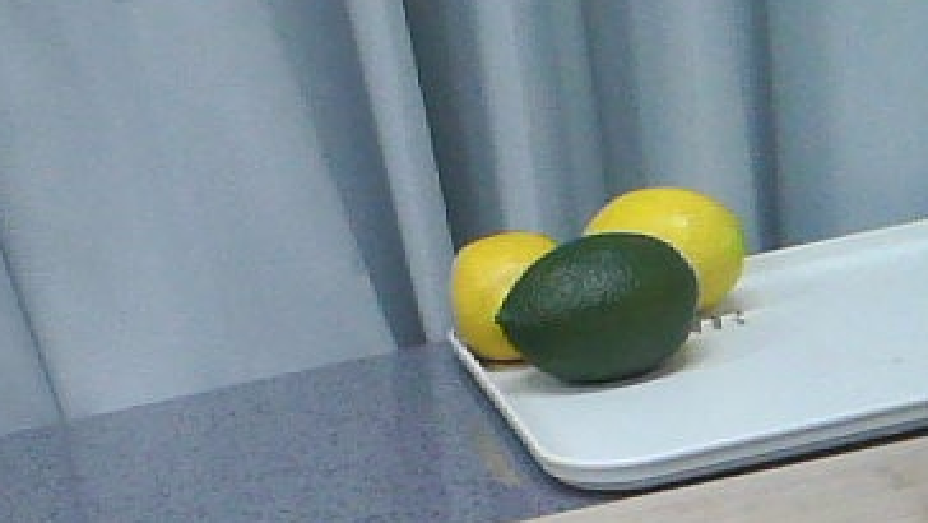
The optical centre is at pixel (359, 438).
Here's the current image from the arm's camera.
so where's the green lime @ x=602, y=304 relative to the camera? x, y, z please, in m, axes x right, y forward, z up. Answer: (0.102, 0.525, 0.056)
